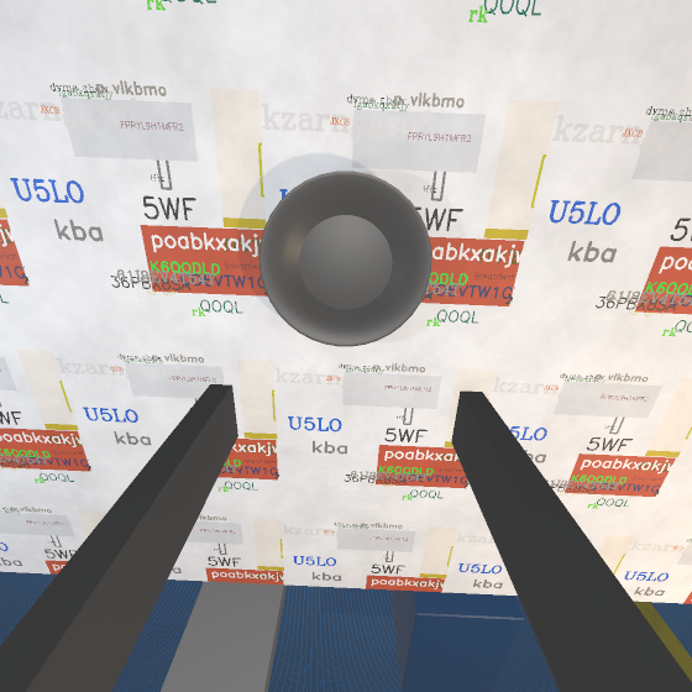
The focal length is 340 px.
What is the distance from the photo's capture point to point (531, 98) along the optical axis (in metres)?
0.292

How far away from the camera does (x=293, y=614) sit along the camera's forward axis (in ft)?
7.032

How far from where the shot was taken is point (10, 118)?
1.005 ft

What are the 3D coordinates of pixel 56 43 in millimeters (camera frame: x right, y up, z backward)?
(-245, 255, -285)

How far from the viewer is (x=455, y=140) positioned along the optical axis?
0.306 metres

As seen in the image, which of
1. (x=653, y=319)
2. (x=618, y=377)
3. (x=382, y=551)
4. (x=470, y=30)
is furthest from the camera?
(x=382, y=551)

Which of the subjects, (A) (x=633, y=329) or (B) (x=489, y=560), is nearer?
(A) (x=633, y=329)

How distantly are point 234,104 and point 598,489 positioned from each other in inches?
24.81

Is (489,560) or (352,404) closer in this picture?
(352,404)

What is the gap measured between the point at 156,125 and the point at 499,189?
324mm

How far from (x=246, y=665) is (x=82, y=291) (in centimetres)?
178.2

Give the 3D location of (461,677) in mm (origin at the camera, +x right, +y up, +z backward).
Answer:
(445, -1278, -1297)

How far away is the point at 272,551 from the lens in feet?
1.728

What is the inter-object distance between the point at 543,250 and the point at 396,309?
0.159 metres

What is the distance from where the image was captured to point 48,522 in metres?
0.511

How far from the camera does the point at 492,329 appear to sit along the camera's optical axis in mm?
376

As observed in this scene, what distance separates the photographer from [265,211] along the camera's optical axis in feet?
1.092
